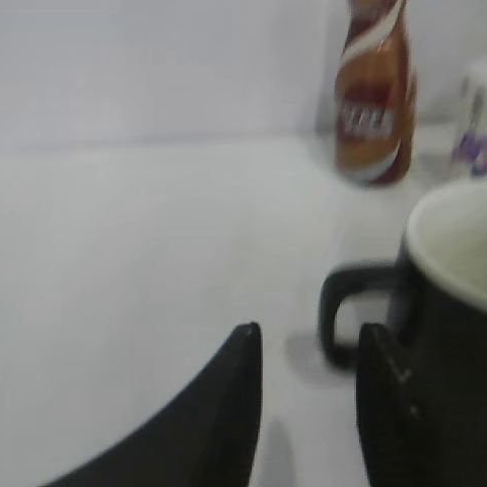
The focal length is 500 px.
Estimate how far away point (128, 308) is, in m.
0.270
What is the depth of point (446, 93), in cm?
43.7
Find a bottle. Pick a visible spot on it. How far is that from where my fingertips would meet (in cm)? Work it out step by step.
Where the fingertips would meet: at (307, 374), depth ~ 12.0 cm
Bottle: at (375, 76), depth ~ 31.8 cm
Forward = object depth - fingertip depth = 31.8 - 12.0 = 19.8 cm
Right of the fingertips ~ 4.8 cm
Down from the fingertips ~ -13.1 cm
Distance = sqrt(forward**2 + right**2 + down**2) = sqrt(19.8**2 + 4.8**2 + (-13.1)**2) = 24.2 cm
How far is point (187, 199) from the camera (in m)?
0.358
